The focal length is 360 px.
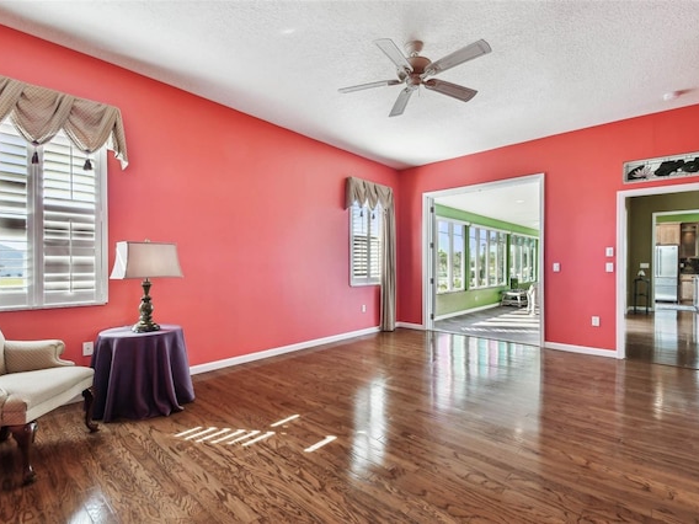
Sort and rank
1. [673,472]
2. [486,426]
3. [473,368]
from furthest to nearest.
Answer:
[473,368] → [486,426] → [673,472]

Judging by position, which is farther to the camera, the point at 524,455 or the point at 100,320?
the point at 100,320

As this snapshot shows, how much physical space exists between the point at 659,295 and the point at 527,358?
771 centimetres

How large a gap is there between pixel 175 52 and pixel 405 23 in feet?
6.44

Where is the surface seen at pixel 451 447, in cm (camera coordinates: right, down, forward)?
(67, 121, 234)

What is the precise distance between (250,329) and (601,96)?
186 inches

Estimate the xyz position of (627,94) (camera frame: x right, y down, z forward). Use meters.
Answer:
(2.92, -1.76, 3.71)

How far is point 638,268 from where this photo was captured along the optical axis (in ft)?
29.1

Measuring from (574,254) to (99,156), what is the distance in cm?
558

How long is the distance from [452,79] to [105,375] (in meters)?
3.98

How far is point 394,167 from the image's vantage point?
667 cm

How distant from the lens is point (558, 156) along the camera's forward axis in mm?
4931

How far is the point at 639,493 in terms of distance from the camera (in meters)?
1.84

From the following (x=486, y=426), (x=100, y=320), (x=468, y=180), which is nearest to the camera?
(x=486, y=426)

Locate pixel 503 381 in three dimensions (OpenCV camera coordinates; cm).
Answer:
(157, 122, 362)

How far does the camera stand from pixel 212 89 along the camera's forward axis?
3.77 m

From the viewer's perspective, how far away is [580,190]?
15.6 feet

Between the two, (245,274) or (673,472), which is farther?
(245,274)

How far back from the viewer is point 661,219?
9532 mm

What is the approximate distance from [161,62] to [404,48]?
2.17 m

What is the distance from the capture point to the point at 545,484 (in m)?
1.93

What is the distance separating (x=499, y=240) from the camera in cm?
1115

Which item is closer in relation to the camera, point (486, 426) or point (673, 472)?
point (673, 472)
